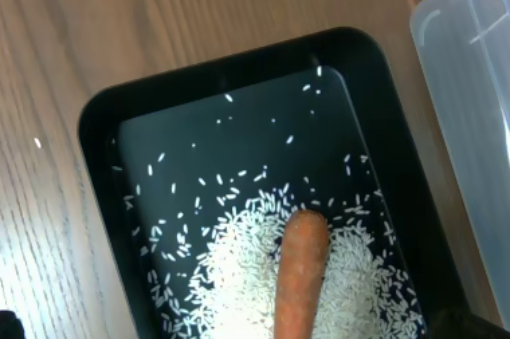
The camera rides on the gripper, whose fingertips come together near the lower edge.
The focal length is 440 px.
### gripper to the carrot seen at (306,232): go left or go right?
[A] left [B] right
B

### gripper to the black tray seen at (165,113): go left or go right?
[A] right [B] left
B

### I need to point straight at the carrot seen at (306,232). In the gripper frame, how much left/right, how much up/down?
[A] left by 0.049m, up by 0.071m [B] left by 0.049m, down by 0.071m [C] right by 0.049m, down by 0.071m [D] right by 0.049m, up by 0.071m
C

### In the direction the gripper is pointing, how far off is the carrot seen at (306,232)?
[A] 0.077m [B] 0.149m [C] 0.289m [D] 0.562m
B

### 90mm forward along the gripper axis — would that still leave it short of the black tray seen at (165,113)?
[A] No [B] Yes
B

